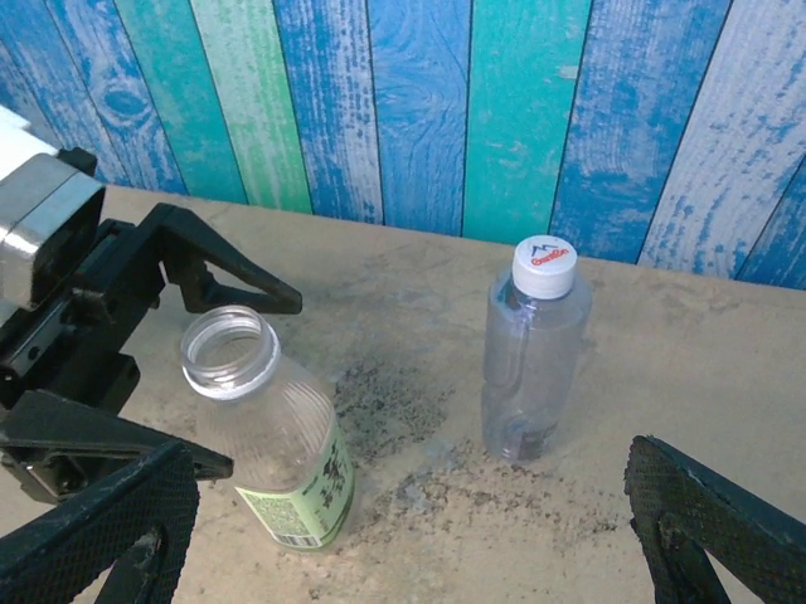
Along the image's horizontal axis, which side of the white cap @ [545, 267] do the jaws fall on? Answer: Left.
From the white cap @ [545, 267], which vertical direction in the image leads to the blue-tinted bottle? Say up or down. Answer: Down.
is the robot's hand on the left or right of the blue-tinted bottle in this shot? Answer: Left.
